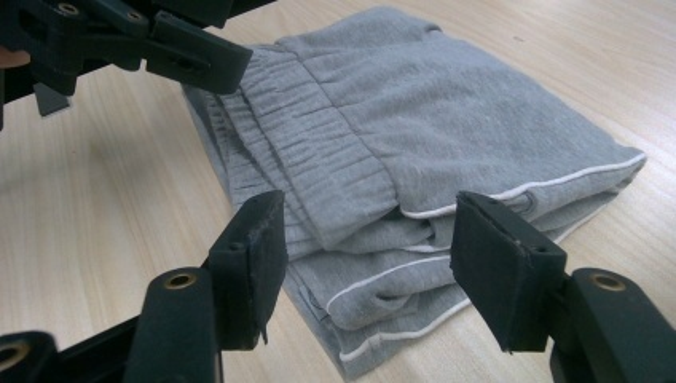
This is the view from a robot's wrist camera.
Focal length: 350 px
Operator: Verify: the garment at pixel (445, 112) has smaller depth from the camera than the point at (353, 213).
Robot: No
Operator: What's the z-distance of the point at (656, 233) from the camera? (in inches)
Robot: 7.1
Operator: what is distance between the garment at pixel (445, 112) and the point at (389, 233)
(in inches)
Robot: 3.0
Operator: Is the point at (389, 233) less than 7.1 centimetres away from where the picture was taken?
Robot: No
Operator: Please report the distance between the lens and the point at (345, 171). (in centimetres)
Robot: 16.9
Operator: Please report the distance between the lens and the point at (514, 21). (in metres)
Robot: 0.298
